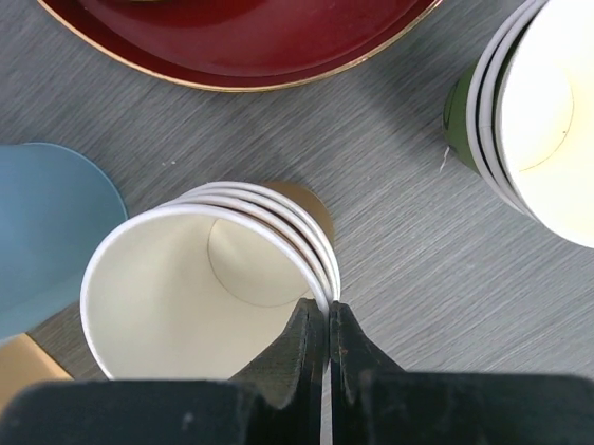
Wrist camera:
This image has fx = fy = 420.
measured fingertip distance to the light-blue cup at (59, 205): 16 cm
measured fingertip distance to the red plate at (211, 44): 19 cm
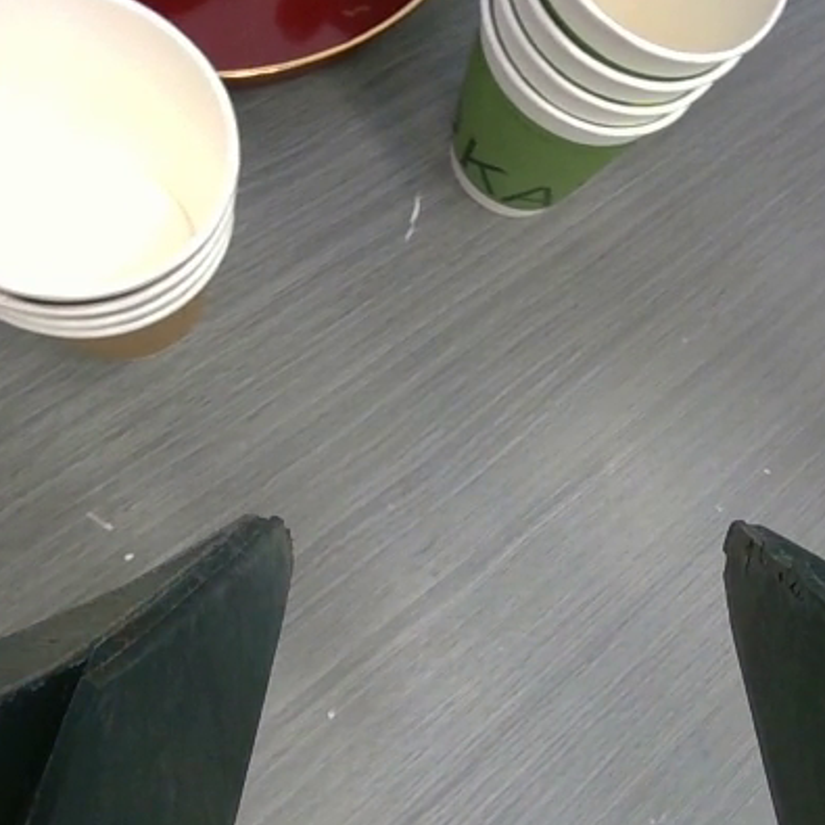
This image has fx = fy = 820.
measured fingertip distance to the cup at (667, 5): 22 cm
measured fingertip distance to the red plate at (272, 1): 33 cm
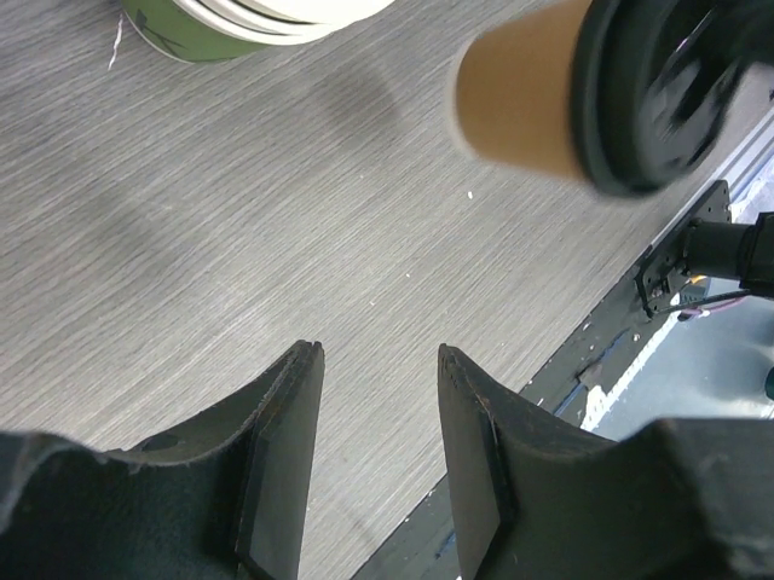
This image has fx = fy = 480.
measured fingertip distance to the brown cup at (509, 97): 12 cm
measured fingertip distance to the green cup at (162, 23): 15 cm
